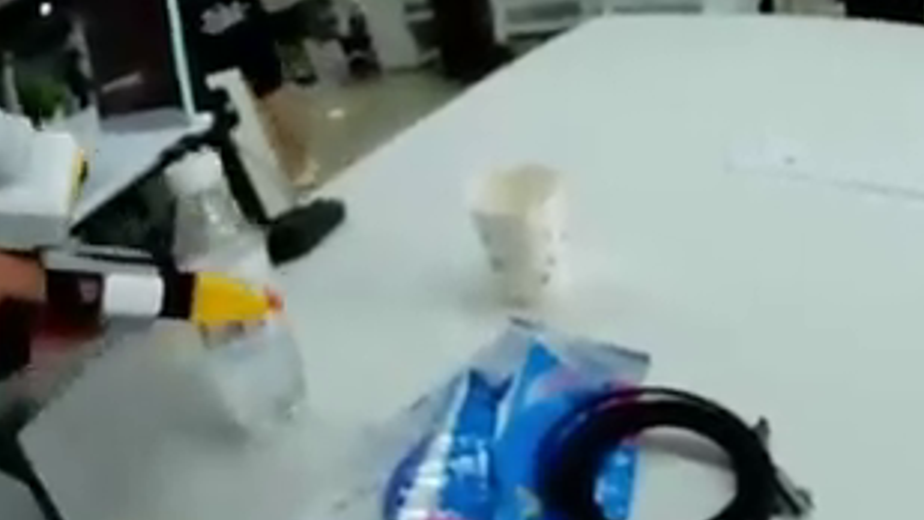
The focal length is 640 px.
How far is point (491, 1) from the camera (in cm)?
269.2
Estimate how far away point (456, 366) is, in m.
0.417
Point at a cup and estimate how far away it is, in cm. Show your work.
Pixel: (515, 198)
Edge pixels: (479, 236), (563, 236)
Size in pixels = 563 - 479 = 84 px
Physical size ≈ 5.6 cm
Distance = focal length * physical size / size in pixels = 640 * 5.6 / 84 = 42.7 cm
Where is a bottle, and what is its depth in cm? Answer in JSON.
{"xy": [255, 369], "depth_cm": 36.4}
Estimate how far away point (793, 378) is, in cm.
32.3
